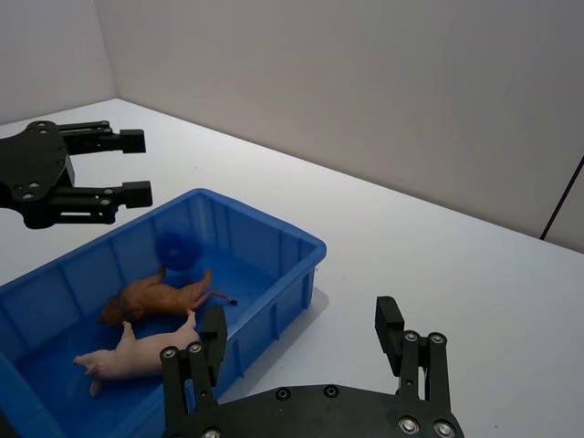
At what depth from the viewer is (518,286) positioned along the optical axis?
39.7cm

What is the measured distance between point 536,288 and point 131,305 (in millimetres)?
421

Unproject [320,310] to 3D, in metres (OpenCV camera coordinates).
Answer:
(0.031, 0.092, 0.364)

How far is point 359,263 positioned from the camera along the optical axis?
1.393ft

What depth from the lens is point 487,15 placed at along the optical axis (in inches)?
15.74

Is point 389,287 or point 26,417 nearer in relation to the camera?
point 26,417

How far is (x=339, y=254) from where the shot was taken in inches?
17.25

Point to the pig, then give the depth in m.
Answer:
(131, 356), 0.277 m

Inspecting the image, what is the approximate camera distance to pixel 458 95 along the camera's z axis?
0.46 meters

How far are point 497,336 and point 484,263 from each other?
0.361ft

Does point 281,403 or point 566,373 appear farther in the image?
point 566,373

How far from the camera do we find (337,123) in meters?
0.58

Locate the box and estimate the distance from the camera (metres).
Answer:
[274,239], 0.368 metres

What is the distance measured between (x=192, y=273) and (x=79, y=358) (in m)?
0.14

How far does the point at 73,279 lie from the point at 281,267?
195 millimetres

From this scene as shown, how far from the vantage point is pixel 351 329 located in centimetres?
34.5

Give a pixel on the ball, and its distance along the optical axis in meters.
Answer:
(174, 248), 0.370 meters

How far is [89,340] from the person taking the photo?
0.32 metres

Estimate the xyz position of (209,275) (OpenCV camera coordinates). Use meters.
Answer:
(-0.081, 0.056, 0.359)

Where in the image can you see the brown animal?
(155, 298)

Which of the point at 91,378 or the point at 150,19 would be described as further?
the point at 150,19
